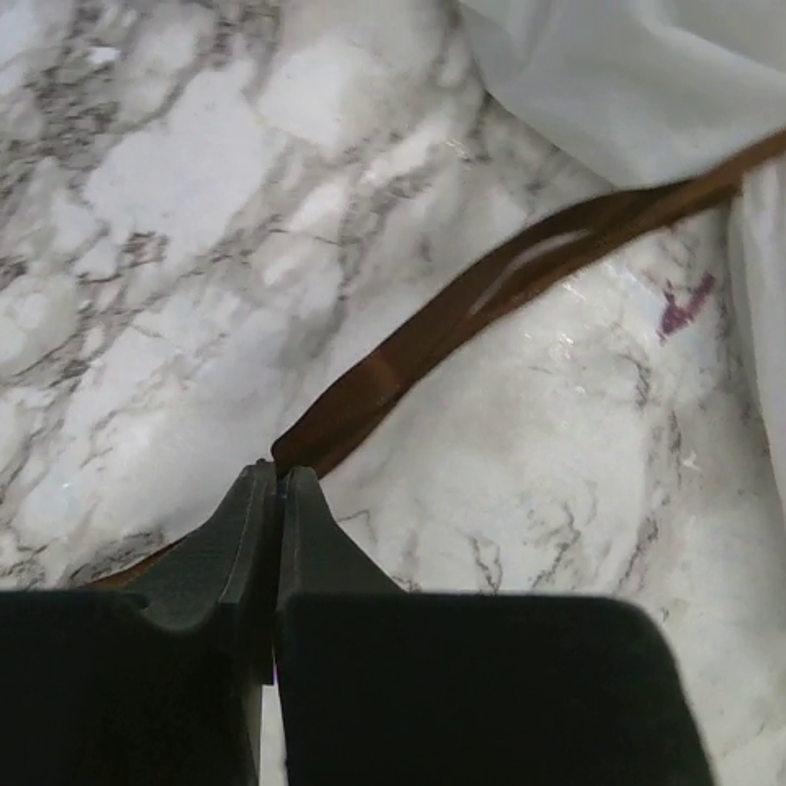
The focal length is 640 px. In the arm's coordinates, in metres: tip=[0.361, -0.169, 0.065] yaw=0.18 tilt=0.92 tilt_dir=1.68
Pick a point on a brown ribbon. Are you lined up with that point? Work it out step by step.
Brown ribbon: at (583, 233)
Where the gripper would land if lowered straight down: (274, 468)
Offset right in the picture ≈ 0.097 m
Offset up in the picture ≈ 0.074 m
Picture right, in the arm's axes = (cos(yaw), sin(yaw)) = (cos(0.18), sin(0.18)) = (0.984, 0.179)
Picture up, in the arm's axes = (-sin(yaw), cos(yaw)) = (-0.179, 0.984)
Move = offset right × picture right + offset up × picture up = 0.097 × (0.984, 0.179) + 0.074 × (-0.179, 0.984) = (0.082, 0.090) m
Goal = tip + move = (0.361, -0.169) + (0.082, 0.090) = (0.443, -0.079) m
Length of the move = √(0.082² + 0.090²) = 0.122 m
Lined up (within 0.02 m)? 0.122 ≥ 0.02, so no
